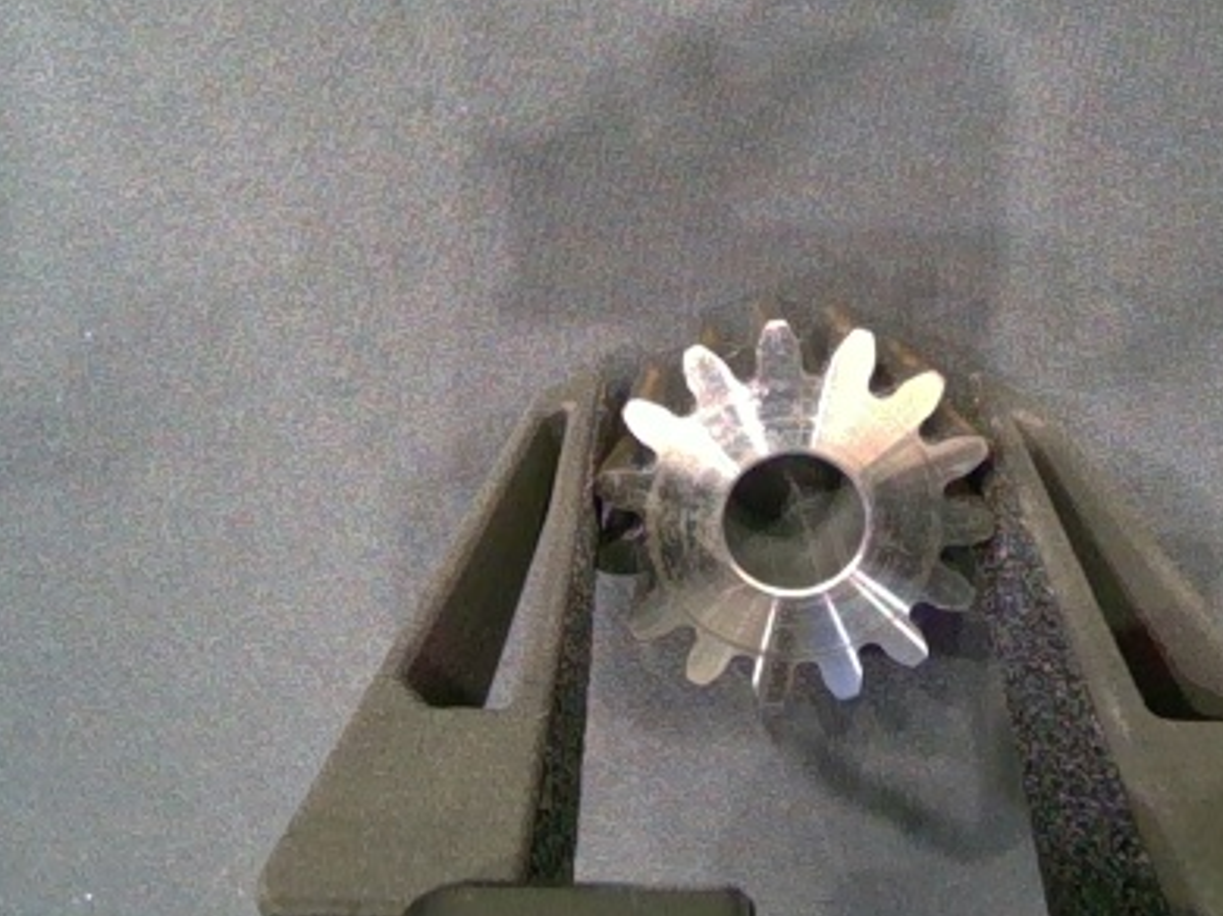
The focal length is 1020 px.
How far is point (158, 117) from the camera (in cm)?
12.2
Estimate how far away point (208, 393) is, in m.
0.130
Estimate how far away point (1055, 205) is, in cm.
12.2
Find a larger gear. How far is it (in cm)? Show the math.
Position in the image: (804, 519)
Edge pixels: (628, 509), (986, 509)
Size in pixels = 986 − 628 = 358 px
Physical size ≈ 4.0 cm
Distance = focal length × physical size ÷ size in pixels = 1020 × 4.0 ÷ 358 = 11.4 cm
